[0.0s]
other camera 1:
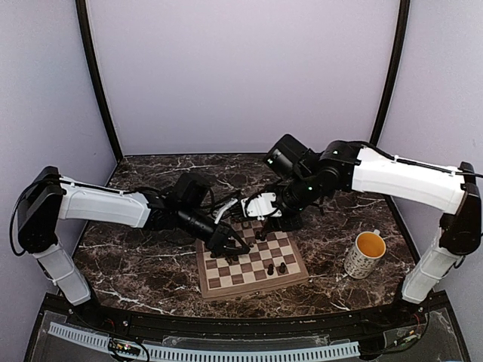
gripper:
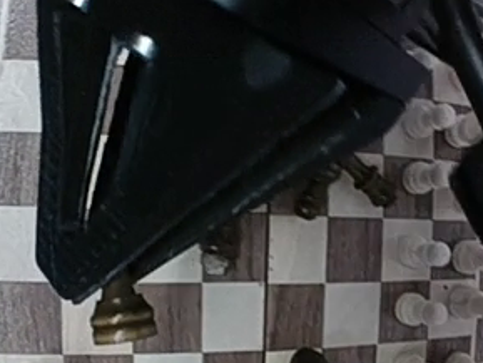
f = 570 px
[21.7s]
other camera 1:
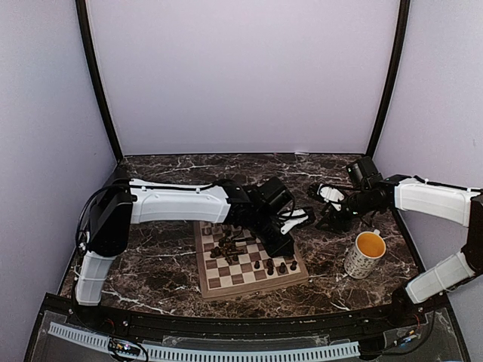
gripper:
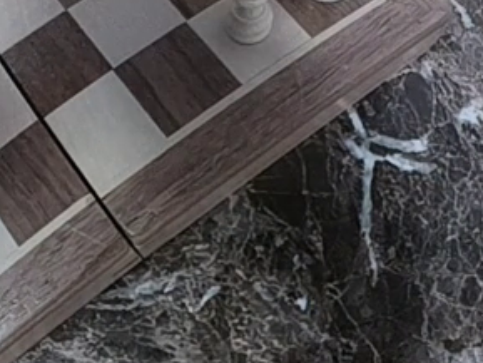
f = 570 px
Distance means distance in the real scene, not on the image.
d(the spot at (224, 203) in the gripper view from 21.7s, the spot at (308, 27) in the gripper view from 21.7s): 6.7 cm
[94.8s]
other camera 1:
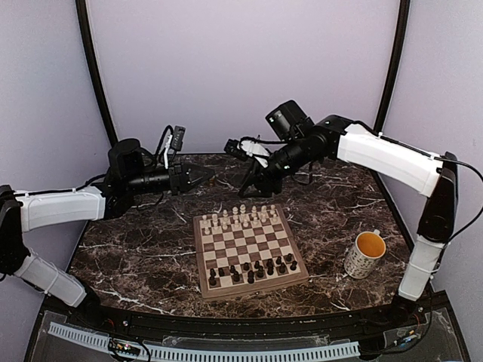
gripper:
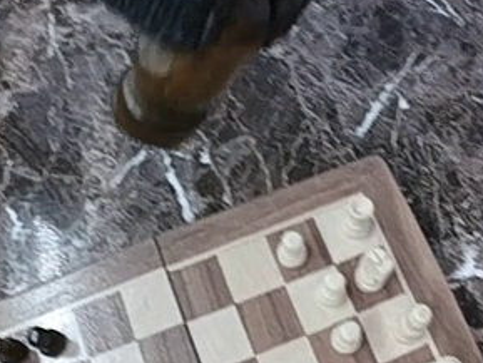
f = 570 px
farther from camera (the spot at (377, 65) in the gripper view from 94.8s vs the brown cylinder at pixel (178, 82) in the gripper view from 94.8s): the spot at (377, 65) in the gripper view from 94.8s
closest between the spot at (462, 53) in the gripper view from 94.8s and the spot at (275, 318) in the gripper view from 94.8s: the spot at (275, 318) in the gripper view from 94.8s
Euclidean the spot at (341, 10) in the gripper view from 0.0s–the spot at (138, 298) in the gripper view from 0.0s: 8.0 cm
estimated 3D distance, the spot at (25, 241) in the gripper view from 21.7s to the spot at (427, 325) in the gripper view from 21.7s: 13.7 cm
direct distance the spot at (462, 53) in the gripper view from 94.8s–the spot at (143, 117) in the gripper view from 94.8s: 36.7 cm
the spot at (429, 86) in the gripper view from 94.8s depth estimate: 38.6 cm
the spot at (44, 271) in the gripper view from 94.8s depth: 35.3 cm
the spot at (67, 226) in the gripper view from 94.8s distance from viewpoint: 36.4 cm
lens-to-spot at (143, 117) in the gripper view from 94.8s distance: 8.6 cm
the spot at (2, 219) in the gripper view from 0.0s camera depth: 22.1 cm
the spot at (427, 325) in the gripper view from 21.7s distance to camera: 18.9 cm
